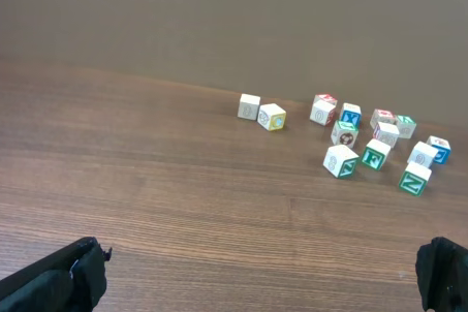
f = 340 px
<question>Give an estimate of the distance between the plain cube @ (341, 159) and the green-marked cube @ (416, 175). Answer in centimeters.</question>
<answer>Looks like 10.0 centimeters.</answer>
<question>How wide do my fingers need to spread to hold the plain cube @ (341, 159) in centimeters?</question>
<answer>About 4.1 centimeters, judging by the image.</answer>
